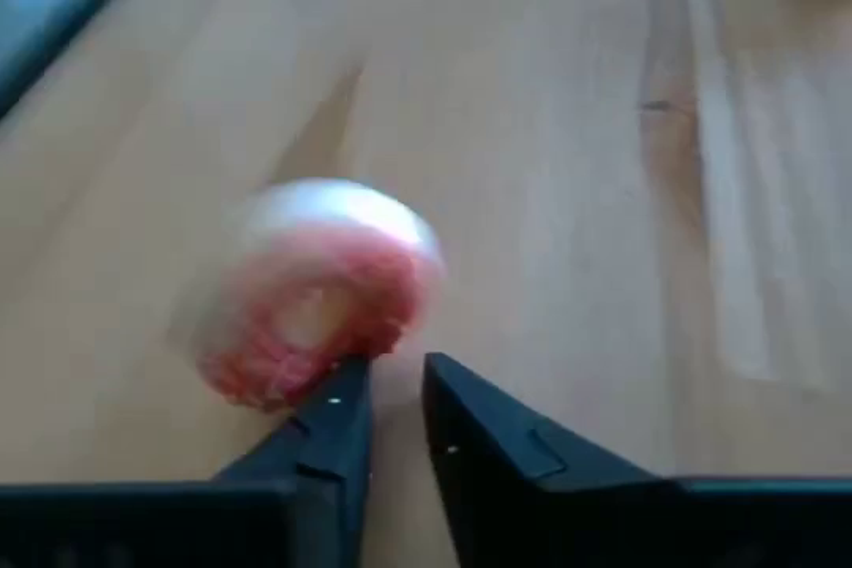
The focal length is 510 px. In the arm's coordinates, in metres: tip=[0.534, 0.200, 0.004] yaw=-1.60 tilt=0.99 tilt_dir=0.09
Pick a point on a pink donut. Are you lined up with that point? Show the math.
Pink donut: pixel (314, 308)
Spot straight below the gripper: (405, 374)
Gap right in the image: about -0.013 m
Gap up in the image: about 0.003 m
Image right, in the arm's axes = (cos(yaw), sin(yaw)) = (cos(-1.60), sin(-1.60)) = (-0.029, -1.000)
Image up, in the arm's axes = (-sin(yaw), cos(yaw)) = (1.000, -0.029)
Move = gap right * image right + gap up * image up = -0.013 * (-0.029, -1.000) + 0.003 * (1.000, -0.029) = (0.003, 0.013) m
Goal = tip + move = (0.534, 0.200) + (0.003, 0.013) = (0.537, 0.213) m
Length of the move = sqrt(0.003^2 + 0.013^2) = 0.013 m
Lined up (within 0.02 m)? 0.013 < 0.02, so yes
